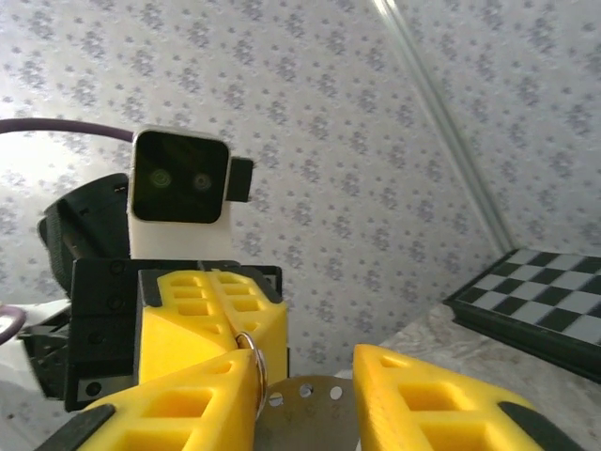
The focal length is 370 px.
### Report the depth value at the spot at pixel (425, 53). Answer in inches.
It's roughly 28.7in from the lens.

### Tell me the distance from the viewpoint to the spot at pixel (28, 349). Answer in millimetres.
The depth is 263mm.

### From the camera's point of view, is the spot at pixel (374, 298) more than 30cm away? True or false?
true

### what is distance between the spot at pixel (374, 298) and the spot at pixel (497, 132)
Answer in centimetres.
I get 39.8cm.

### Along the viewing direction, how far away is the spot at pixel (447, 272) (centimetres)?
I'd say 79.6cm.

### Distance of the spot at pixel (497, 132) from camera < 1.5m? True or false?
true

